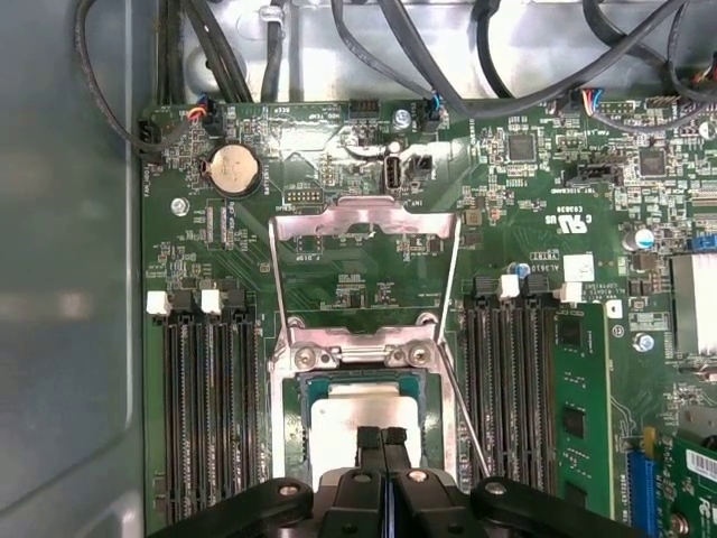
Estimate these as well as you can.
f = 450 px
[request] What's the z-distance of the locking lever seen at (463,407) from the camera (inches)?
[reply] 7 inches.
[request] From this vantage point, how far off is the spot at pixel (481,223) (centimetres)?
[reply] 19 centimetres.
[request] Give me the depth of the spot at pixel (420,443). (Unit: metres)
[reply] 0.18 metres.
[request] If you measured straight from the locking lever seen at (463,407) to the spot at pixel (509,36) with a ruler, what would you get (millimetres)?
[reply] 172 millimetres.
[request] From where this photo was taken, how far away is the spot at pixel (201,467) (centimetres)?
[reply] 18 centimetres.
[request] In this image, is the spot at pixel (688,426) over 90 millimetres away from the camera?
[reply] Yes.
